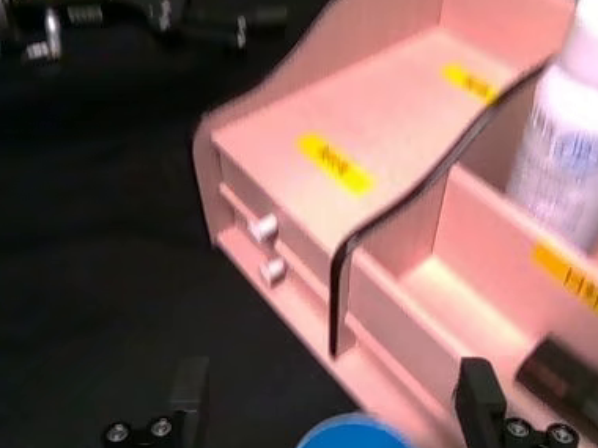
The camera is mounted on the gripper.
Which has the larger depth value, the spot at pixel (542, 179) or the spot at pixel (512, 159)?

The spot at pixel (512, 159)

Out of the spot at pixel (520, 387) and the spot at pixel (562, 16), which one is the farther away?

The spot at pixel (562, 16)

Is the spot at pixel (115, 128) nearer to the point the photo was taken from than the spot at pixel (334, 217)? (Y/N)

N

how far between the spot at pixel (520, 387) and the spot at pixel (115, 128)

Around 333 millimeters

From the camera, how far is the spot at pixel (139, 52)?

Around 529 millimeters

